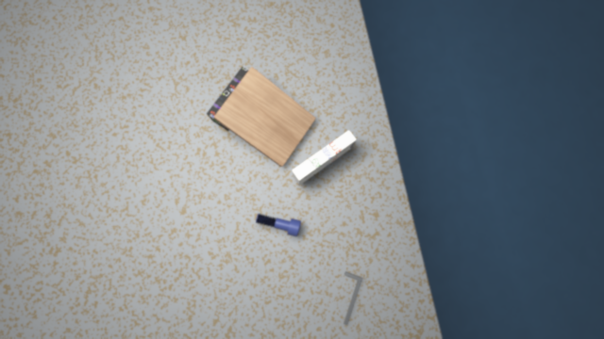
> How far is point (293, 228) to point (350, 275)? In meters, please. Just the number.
0.11
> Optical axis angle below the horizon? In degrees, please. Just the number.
80
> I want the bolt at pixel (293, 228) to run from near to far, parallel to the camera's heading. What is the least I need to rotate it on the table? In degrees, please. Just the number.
80
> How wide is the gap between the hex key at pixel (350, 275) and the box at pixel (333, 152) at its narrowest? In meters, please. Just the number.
0.15
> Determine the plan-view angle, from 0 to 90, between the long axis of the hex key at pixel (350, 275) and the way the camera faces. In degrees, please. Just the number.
17
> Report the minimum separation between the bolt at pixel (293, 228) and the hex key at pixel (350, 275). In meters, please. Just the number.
0.09
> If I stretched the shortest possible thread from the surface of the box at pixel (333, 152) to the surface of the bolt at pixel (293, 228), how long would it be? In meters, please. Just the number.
0.05
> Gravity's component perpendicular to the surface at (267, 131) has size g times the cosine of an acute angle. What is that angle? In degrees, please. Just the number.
20
